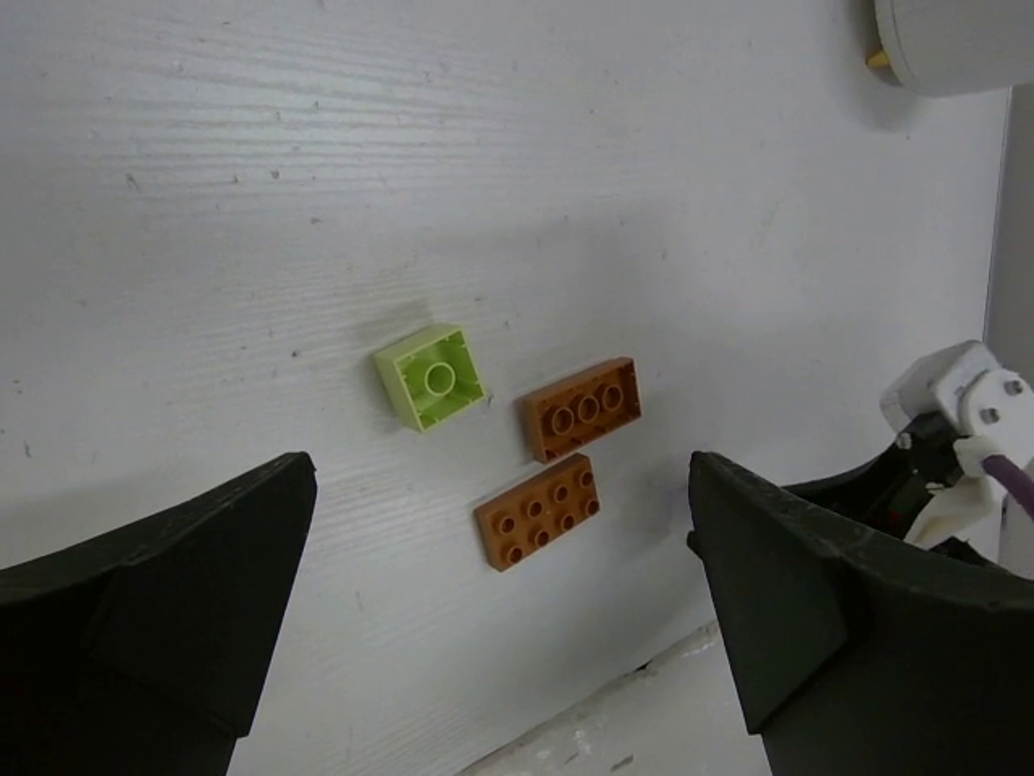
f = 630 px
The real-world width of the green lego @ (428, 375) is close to 1.4 in.
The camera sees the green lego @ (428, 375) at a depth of 9.8 in.
